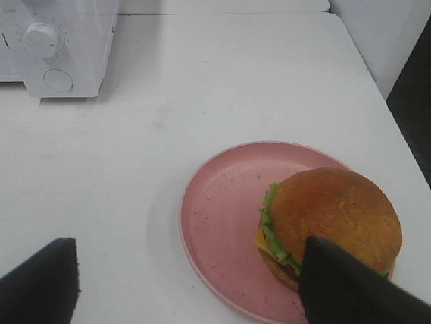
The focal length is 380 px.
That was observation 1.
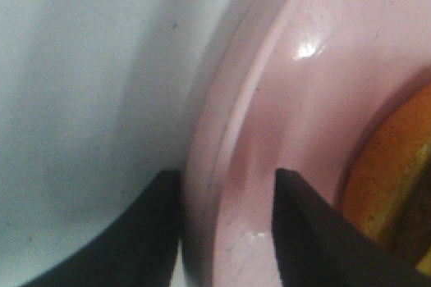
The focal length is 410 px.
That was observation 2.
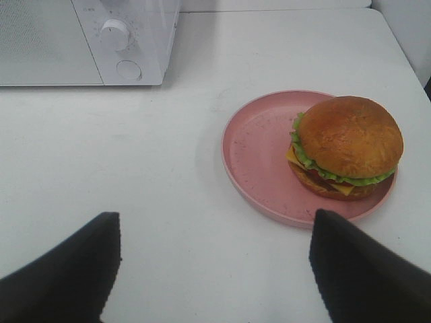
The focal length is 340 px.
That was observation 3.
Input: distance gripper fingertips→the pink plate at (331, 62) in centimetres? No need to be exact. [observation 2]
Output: The fingertips are 6 centimeters from the pink plate at (331, 62).
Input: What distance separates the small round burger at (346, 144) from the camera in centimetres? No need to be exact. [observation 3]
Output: Roughly 33 centimeters from the viewpoint.
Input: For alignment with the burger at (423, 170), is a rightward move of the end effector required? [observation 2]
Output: Yes.
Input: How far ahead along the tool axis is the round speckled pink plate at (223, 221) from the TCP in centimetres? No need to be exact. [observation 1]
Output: Approximately 25 centimeters.
